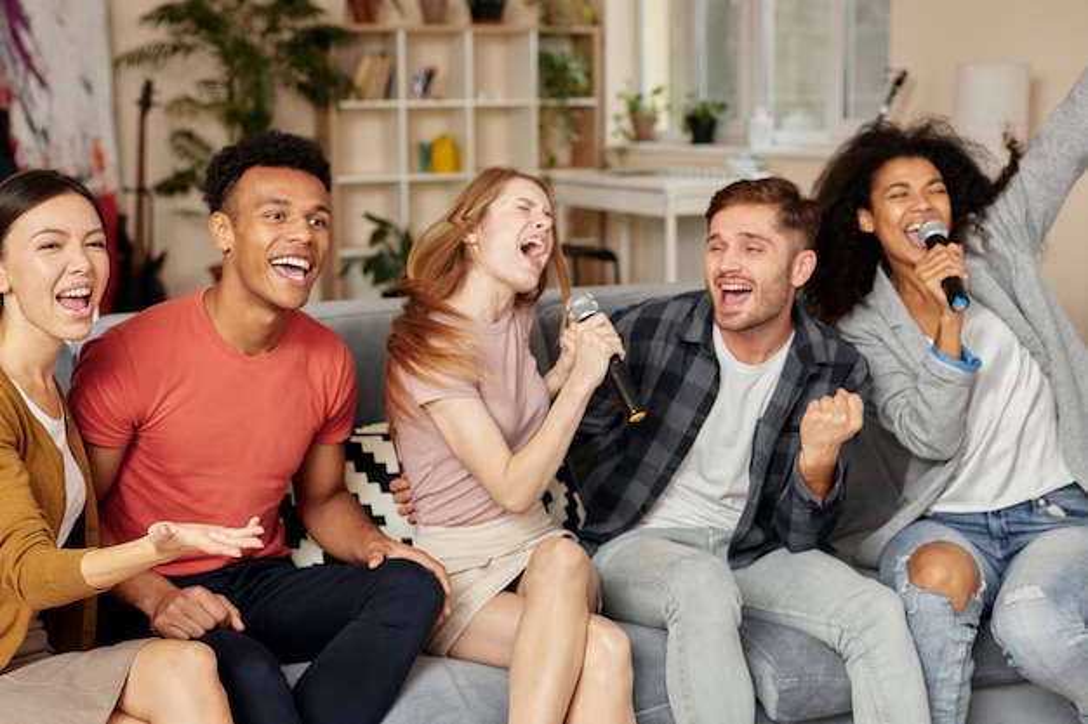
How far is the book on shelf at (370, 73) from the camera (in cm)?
628.1
